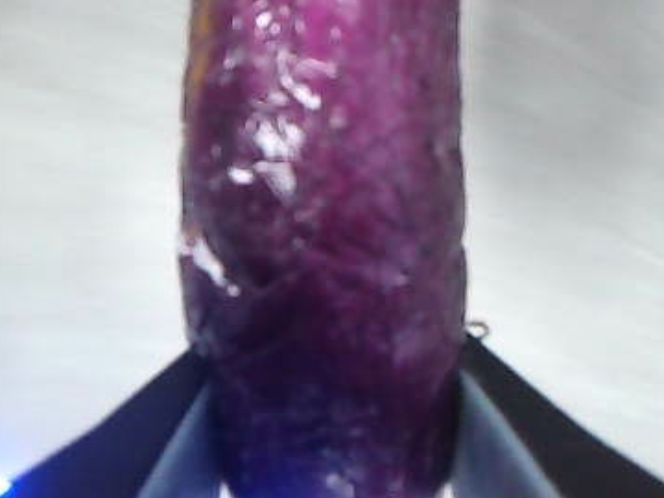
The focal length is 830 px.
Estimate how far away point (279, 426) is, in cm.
10.4
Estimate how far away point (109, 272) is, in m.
0.24
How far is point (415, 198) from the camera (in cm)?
9.7
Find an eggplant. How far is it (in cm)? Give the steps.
Location: (329, 155)
Edge pixels: (183, 150), (462, 157)
Span in pixels = √((462 − 183)² + (157 − 150)²) = 279 px
True span ≈ 3.4 cm
Depth = focal length × true span / span in pixels = 830 × 3.4 / 279 = 10.1 cm
